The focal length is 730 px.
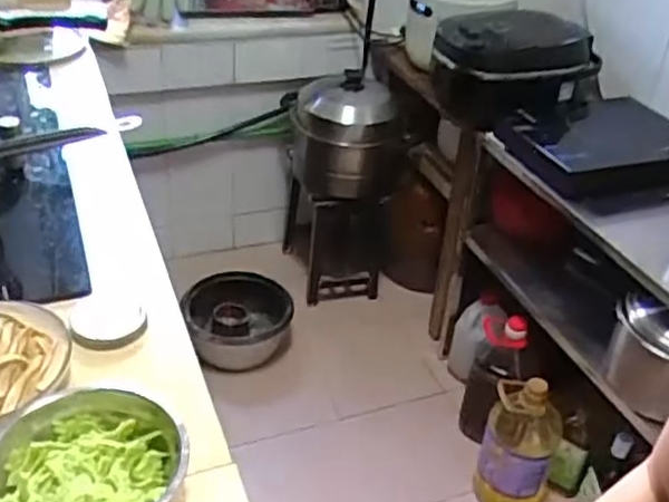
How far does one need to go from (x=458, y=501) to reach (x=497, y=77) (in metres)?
0.915

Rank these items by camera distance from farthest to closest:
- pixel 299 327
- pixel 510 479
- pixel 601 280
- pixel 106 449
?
1. pixel 299 327
2. pixel 510 479
3. pixel 601 280
4. pixel 106 449

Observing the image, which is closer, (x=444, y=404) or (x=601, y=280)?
(x=601, y=280)

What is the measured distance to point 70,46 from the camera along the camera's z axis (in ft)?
4.679

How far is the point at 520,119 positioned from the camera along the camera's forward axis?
60.60 inches

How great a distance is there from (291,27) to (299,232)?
63.4 centimetres

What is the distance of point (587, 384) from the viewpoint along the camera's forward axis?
1.543 m

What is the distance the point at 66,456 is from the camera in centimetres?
63.3

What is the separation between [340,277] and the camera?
2.013 metres

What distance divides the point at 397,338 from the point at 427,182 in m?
0.486

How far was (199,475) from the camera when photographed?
685 millimetres

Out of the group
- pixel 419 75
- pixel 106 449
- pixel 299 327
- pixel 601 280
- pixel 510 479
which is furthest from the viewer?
pixel 299 327

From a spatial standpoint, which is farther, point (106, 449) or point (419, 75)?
point (419, 75)

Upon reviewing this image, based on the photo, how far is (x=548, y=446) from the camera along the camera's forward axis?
1.527m

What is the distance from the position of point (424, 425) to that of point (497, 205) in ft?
1.813

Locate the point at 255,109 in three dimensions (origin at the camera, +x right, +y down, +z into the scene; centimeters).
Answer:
(-20.6, -37.3, 192.0)

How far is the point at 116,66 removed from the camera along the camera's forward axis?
1.708m

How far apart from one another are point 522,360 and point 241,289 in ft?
2.428

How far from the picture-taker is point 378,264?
201.8 centimetres

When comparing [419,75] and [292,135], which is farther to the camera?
[292,135]

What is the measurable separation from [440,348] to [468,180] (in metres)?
0.474

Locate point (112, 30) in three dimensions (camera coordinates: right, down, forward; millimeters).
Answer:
(-510, -507, 1674)

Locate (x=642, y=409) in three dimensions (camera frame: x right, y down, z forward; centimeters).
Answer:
(54.5, 28.0, 128.0)
